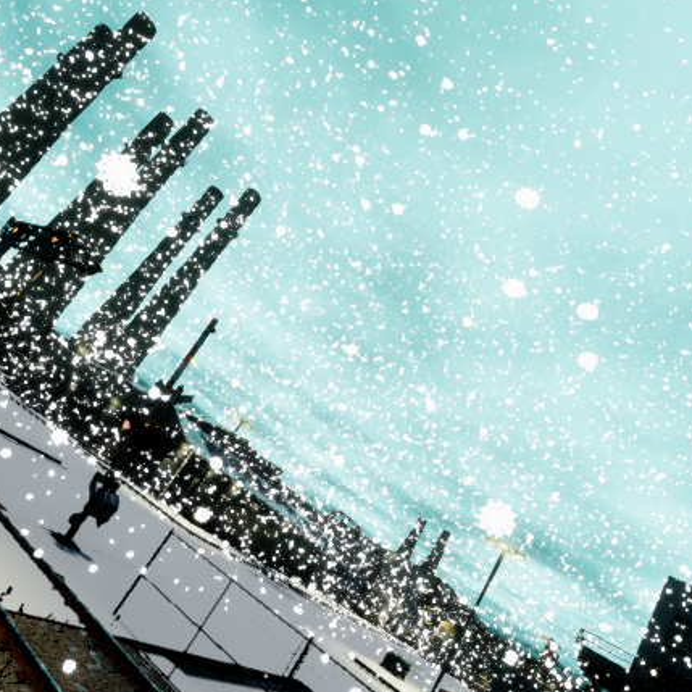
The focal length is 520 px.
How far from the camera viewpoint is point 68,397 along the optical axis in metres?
58.0

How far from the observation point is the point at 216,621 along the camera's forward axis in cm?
1481

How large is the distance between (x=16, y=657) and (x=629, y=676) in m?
34.2

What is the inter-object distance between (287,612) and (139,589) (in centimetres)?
1970

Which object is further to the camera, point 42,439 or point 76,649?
point 42,439

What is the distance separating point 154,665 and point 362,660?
22.6 meters

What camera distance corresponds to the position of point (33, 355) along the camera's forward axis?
2623 inches

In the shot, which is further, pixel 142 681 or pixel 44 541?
pixel 44 541

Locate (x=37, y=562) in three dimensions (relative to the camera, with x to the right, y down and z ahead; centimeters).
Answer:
(-638, 449, 991)

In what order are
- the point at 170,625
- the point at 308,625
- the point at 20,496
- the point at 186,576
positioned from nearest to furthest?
the point at 170,625 → the point at 20,496 → the point at 186,576 → the point at 308,625

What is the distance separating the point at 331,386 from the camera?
10.1 metres

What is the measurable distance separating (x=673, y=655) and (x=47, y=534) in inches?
1443

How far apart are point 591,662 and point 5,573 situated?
119 feet

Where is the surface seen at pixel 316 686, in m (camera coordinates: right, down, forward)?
(-0.94, 10.67, 14.87)

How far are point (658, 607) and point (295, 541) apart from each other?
27859 millimetres

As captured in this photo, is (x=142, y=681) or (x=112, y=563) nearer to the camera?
(x=142, y=681)

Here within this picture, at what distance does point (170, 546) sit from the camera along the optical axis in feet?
83.9

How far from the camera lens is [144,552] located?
774 inches

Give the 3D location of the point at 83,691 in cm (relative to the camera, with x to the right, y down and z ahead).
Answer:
(-362, 474, 639)

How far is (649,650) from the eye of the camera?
31.3 metres

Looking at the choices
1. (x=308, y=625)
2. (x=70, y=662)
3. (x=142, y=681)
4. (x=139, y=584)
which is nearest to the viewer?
(x=70, y=662)

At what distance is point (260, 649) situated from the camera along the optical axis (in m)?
14.9

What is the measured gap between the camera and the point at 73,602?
8928 millimetres
